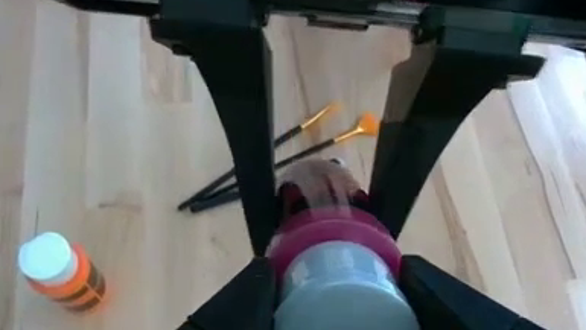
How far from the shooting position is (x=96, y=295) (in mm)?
331

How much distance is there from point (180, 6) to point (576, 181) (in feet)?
1.508

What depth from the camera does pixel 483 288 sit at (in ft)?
1.337

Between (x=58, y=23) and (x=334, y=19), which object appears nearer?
(x=334, y=19)

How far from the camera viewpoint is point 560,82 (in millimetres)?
523

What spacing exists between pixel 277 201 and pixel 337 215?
38mm

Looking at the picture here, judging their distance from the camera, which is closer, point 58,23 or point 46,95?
point 46,95

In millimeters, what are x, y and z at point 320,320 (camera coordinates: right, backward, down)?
(5, -85, 27)

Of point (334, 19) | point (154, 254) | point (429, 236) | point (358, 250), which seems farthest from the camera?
point (429, 236)

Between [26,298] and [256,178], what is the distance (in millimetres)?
287

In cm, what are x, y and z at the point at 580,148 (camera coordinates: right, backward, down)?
(28.7, -48.9, -1.7)

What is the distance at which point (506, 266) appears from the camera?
0.419 m

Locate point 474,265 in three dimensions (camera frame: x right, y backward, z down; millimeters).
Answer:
(155, -415, 86)

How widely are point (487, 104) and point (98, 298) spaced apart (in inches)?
15.54

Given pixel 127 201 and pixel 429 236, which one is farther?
pixel 429 236

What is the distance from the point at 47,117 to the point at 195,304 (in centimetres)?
19.9

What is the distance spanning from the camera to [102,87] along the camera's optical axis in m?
0.435

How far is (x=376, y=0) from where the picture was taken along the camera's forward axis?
0.136 metres

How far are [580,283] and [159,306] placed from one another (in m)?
0.358

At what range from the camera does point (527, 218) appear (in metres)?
0.444

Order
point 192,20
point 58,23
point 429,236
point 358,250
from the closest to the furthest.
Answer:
1. point 358,250
2. point 192,20
3. point 429,236
4. point 58,23

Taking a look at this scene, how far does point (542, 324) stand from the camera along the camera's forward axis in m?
0.401

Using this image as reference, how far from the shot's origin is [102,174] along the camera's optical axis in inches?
15.74
